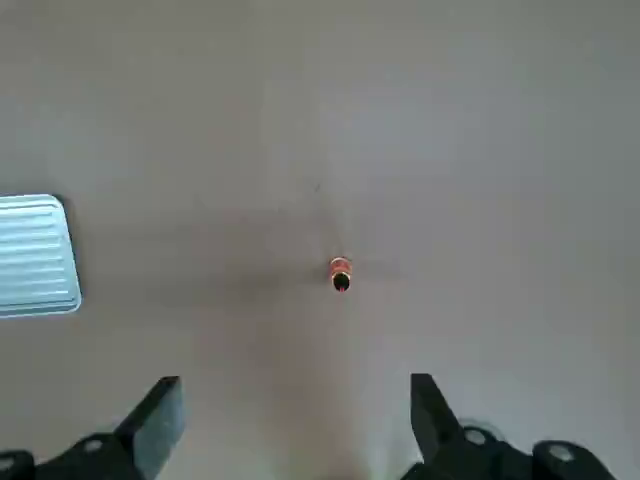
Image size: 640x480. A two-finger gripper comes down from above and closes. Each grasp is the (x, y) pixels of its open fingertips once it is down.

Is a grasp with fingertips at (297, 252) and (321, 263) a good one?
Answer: No

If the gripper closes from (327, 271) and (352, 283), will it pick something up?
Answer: Yes

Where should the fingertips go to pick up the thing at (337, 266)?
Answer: [[326, 278], [356, 273]]

